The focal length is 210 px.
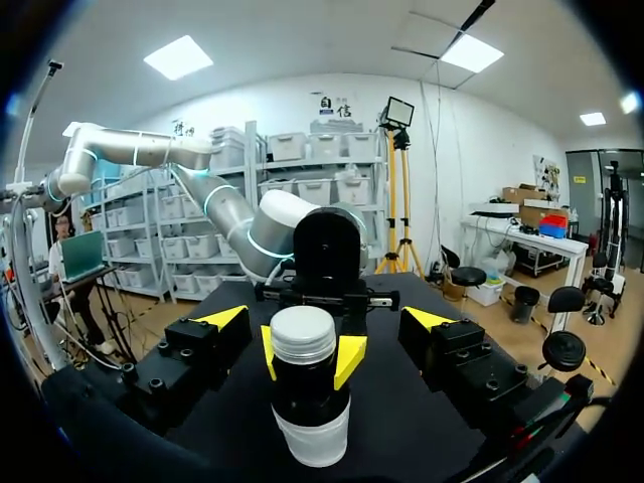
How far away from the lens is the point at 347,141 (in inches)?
67.37

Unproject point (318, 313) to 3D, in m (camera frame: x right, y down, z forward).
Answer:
(-0.005, 0.049, 0.129)

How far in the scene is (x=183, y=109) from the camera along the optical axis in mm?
1939

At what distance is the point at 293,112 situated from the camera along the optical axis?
2.054 meters

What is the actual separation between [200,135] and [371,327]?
2724mm

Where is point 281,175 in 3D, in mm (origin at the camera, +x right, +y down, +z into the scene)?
(-460, -618, 2055)

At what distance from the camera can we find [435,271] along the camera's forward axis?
2382 millimetres

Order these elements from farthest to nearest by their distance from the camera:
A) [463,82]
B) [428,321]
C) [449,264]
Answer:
[463,82] → [449,264] → [428,321]

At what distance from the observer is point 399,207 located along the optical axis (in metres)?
2.181

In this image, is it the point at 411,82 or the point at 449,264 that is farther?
the point at 411,82

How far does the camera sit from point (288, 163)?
171.3 centimetres

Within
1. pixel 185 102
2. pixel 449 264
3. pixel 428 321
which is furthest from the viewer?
pixel 185 102

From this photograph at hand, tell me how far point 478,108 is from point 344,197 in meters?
2.559

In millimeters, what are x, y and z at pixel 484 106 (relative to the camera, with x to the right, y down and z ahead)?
(2335, -1931, 2027)

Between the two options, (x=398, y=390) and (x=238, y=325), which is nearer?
(x=238, y=325)

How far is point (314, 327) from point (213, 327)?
59mm

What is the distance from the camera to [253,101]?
1.999 m

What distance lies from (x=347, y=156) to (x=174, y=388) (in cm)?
192.0

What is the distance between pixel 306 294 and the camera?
0.199 m

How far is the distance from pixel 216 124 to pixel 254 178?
1.146 meters

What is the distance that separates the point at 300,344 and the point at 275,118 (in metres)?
2.459

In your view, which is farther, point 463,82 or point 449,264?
point 463,82

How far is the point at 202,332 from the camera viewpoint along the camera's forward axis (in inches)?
2.60
